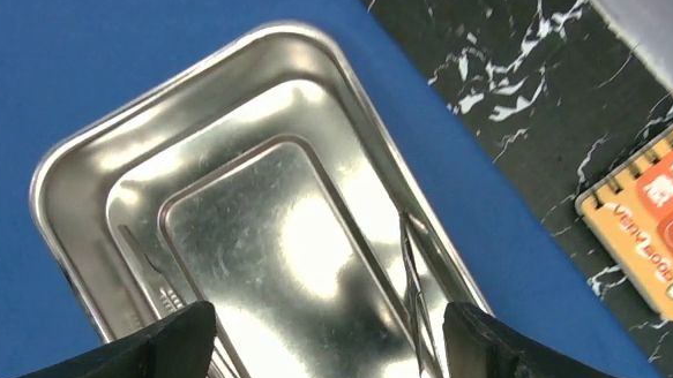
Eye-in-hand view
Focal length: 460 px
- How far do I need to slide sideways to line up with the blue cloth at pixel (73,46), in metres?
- 0.143 m to the left.
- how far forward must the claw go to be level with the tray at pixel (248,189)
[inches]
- 4.1 in.
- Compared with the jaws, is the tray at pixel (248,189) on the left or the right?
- Left.
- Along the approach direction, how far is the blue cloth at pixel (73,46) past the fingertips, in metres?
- 0.168 m.
